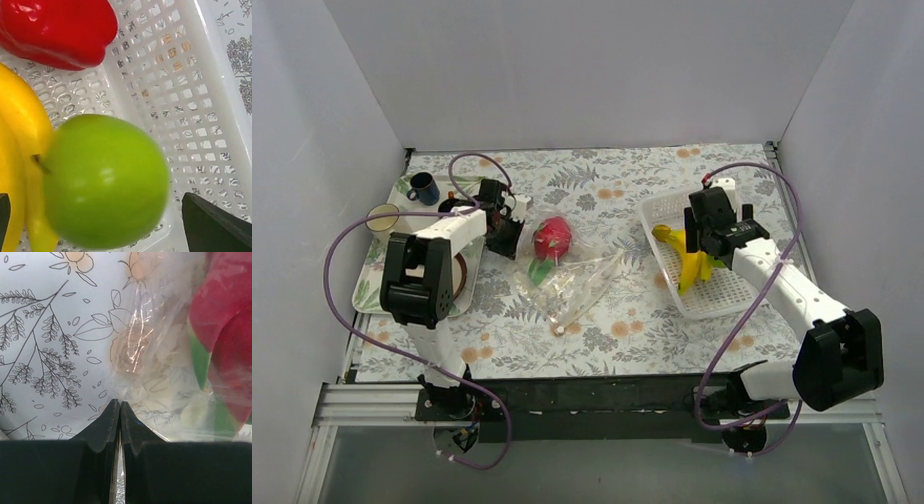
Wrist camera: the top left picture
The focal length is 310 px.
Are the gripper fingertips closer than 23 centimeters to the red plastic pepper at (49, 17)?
Yes
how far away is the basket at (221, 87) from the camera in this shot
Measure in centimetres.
20.2
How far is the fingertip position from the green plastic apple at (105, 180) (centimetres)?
3.3
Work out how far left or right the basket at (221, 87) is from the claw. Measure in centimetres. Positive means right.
8.3
